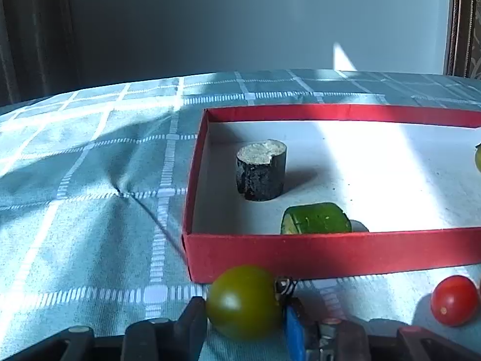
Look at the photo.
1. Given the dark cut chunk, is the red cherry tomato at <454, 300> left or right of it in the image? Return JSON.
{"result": "right"}
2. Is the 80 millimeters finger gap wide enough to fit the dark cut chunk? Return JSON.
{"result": true}
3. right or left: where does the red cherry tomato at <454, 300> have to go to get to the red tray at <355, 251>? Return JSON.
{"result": "left"}
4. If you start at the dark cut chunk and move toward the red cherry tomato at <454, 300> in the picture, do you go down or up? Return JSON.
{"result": "down"}
